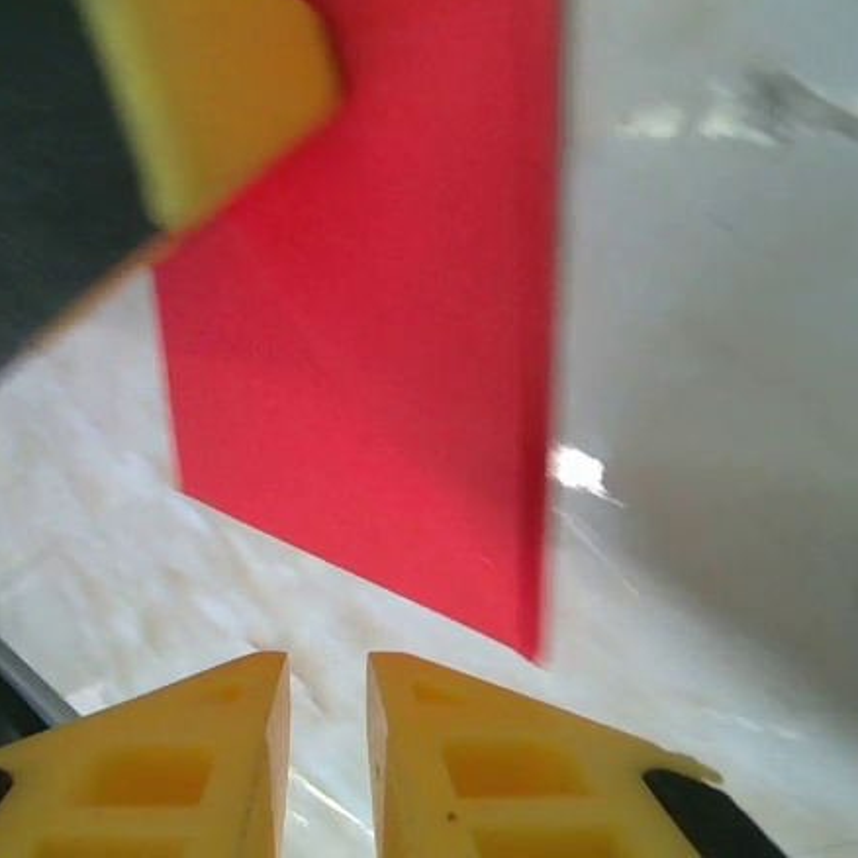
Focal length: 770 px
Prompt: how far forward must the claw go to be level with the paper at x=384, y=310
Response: It's 1.7 in.

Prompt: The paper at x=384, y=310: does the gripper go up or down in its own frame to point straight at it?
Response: Move up.

